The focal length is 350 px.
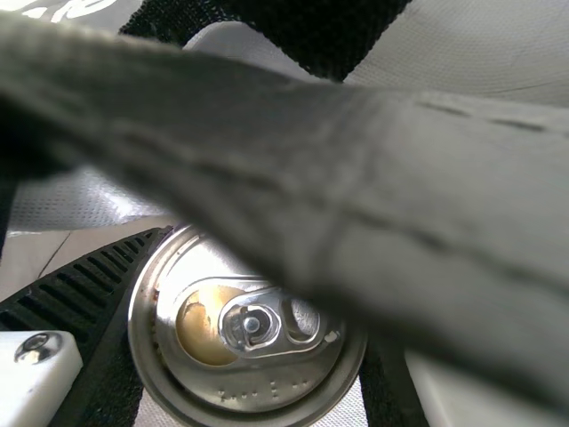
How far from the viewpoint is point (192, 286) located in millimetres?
83

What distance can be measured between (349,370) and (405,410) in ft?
0.082

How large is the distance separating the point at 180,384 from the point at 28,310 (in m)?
0.037

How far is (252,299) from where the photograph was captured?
0.271 feet

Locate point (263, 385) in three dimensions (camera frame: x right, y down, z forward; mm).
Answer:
(-5, 40, 81)

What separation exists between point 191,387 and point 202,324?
0.014 meters

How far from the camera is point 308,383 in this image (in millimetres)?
81

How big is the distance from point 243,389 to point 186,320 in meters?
0.021

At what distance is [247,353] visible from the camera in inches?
3.19

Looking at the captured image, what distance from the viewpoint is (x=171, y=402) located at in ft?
0.257

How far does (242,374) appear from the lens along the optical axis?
8.1 centimetres

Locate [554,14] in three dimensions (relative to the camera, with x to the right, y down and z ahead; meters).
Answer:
(0.185, -0.136, 0.239)

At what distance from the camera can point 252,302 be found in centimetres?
8.2

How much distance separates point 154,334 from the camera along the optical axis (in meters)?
0.082

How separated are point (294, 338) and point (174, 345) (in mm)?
28

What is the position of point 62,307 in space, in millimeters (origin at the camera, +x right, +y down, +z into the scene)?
(-49, 21, 77)

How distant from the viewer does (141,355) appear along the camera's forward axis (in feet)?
0.261
